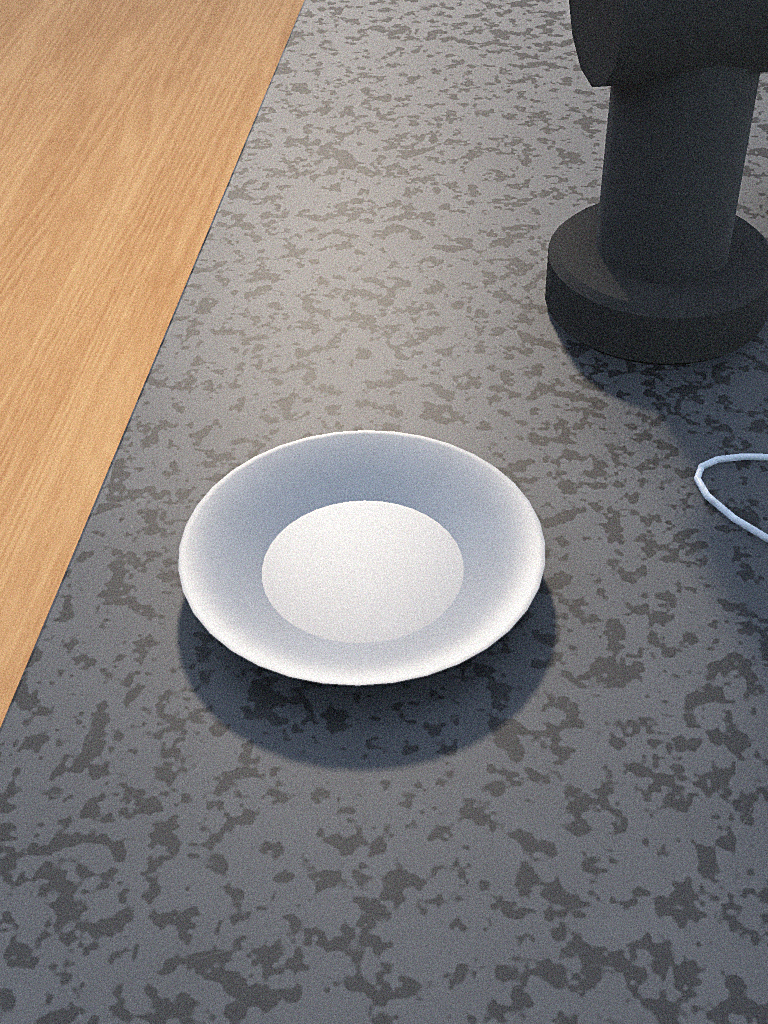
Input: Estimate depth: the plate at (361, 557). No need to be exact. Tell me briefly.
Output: Close to 58 cm.
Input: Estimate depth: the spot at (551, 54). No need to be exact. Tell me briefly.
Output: 96 cm from the camera.
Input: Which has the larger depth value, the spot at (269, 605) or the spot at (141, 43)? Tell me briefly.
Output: Farther: the spot at (141, 43)
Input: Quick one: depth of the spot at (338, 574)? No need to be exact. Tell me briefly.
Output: It's about 57 cm away.
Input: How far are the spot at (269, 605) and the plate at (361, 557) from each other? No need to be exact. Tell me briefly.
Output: That's roughly 5 cm.
